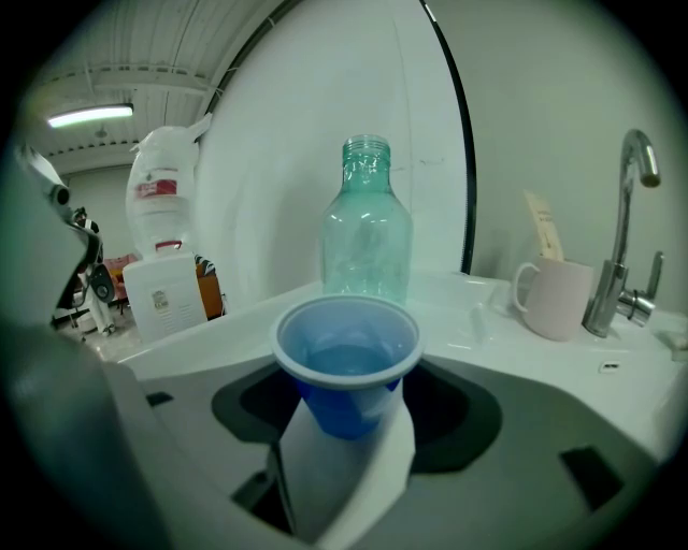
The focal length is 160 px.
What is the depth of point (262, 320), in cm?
18.9
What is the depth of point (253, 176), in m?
0.591
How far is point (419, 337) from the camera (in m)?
0.069
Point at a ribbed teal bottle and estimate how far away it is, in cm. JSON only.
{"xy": [368, 231], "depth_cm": 18.2}
